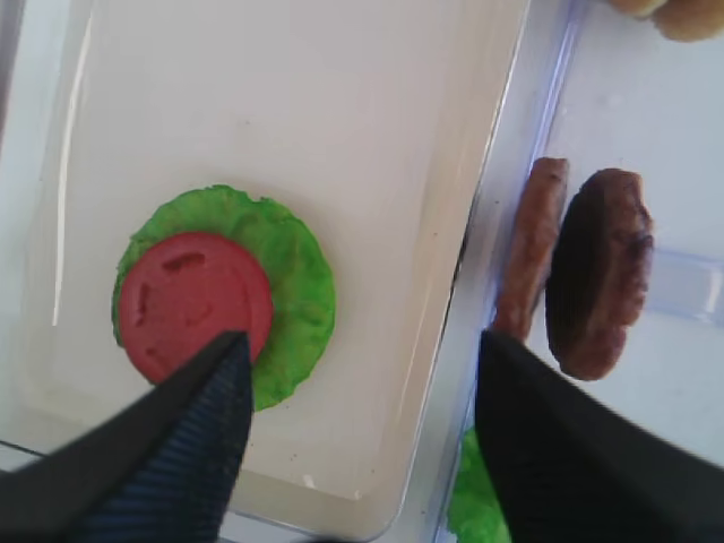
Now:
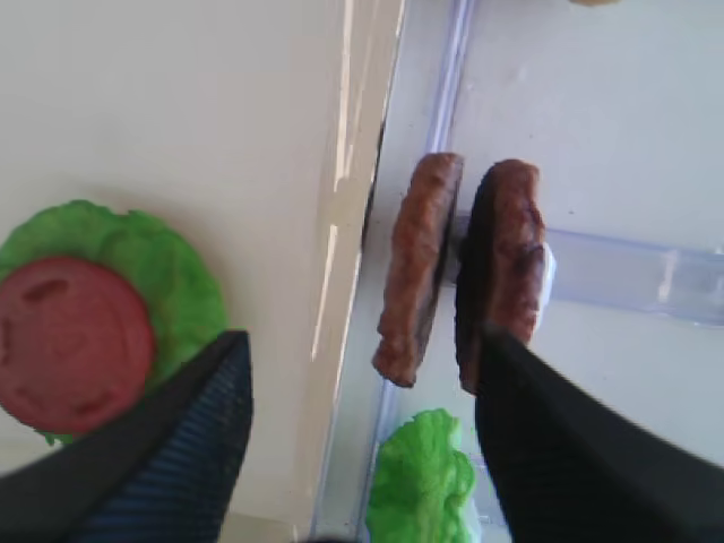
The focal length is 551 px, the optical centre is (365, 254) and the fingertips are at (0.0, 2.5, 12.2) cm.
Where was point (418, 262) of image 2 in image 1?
[540, 243]
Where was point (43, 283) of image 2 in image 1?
[182, 255]
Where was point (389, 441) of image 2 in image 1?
[470, 432]
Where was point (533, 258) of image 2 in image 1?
[645, 244]
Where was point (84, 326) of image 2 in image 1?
[213, 296]
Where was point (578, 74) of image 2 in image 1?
[668, 102]
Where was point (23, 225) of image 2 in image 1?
[169, 203]
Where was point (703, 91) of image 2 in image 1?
out of view
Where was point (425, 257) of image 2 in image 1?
[547, 238]
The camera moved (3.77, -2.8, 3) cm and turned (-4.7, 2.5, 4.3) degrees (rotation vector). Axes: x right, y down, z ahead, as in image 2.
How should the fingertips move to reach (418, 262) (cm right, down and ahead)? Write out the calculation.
In image 1: (540, 243)
Lens distortion: small
Corrected for the turn = (540, 243) rotated by (4.7, -2.5, -4.3) degrees = (512, 186)
Shift in x = 512 − 418 = 94 px
Pixels from centre = 512 − 365 = 147 px
Depth = (focal length × move right − pixels from centre × move ahead) / shift = (551 × 3.77 − 147 × 3) / 94 = (2077.27 − 441) / 94 = 1636.27 / 94 = 17.4 cm
Right of the camera = (x − centre x) × depth / focal length = (418 − 365) × 17.4 / 551 = 1.7 cm
Down from the camera = (y − centre y) × depth / focal length = (262 − 254) × 17.4 / 551 = 0.3 cm
From the fingertips = (right, down, depth) − fingertips = (1.7, 0.3, 17.4) − (0.0, 2.5, 12.2) = (1.7, -2.2, 5.2) cm
Between the fingers? no
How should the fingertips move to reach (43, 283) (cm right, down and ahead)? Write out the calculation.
In image 1: (182, 255)
Lens distortion: small
Corrected for the turn = (182, 255) rotated by (4.7, -2.5, -4.3) degrees = (153, 224)
Shift in x = 153 − 43 = 110 px
Pixels from centre = 153 − 365 = -212 px
Depth = (focal length × move right − pixels from centre × move ahead) / shift = (551 × 3.77 − (-212) × 3) / 110 = (2077.27 − (-636)) / 110 = 2713.27 / 110 = 24.7 cm
Right of the camera = (x − centre x) × depth / focal length = (43 − 365) × 24.7 / 551 = -14.4 cm
Down from the camera = (y − centre y) × depth / focal length = (283 − 254) × 24.7 / 551 = 1.3 cm
From the fingertips = (right, down, depth) − fingertips = (-14.4, 1.3, 24.7) − (0.0, 2.5, 12.2) = (-14.4, -1.2, 12.5) cm
Between the fingers? no
